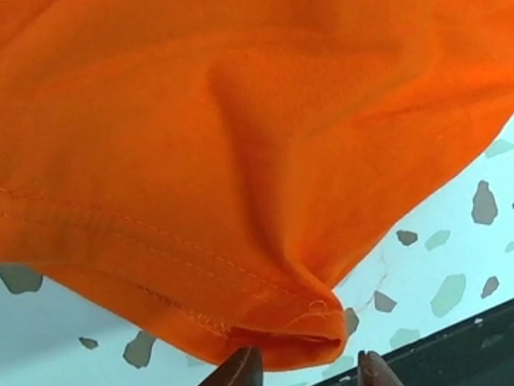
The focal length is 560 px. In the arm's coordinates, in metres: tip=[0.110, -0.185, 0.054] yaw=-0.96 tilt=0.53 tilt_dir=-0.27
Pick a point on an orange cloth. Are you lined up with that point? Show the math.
Orange cloth: at (179, 117)
Spot straight below the gripper: (266, 295)
Error right in the image ~ -0.019 m
Error up in the image ~ 0.057 m
Image right, in the arm's axes = (cos(yaw), sin(yaw)) = (cos(-0.96), sin(-0.96)) = (0.574, -0.819)
Image up, in the arm's axes = (-sin(yaw), cos(yaw)) = (0.819, 0.574)
Move = error right * image right + error up * image up = -0.019 * (0.574, -0.819) + 0.057 * (0.819, 0.574) = (0.036, 0.048) m
Target = tip + move = (0.110, -0.185) + (0.036, 0.048) = (0.146, -0.137) m
Length of the move = sqrt(0.036**2 + 0.048**2) = 0.060 m
Lined up (within 0.02 m)? 0.060 >= 0.02, so no
